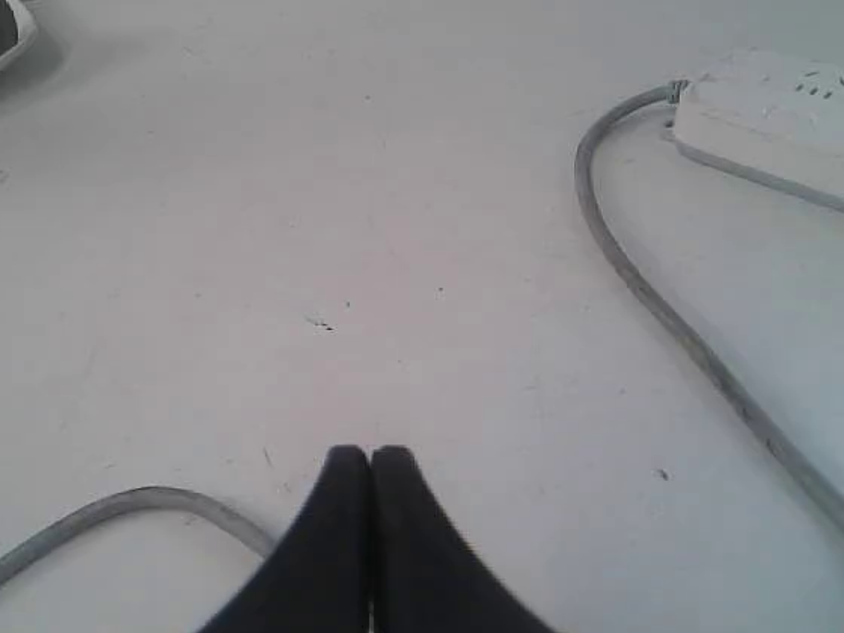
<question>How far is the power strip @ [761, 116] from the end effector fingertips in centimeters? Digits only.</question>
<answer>30.4</answer>
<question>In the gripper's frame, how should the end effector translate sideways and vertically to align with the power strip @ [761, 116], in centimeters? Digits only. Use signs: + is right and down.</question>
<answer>[17.9, -3.2]</answer>
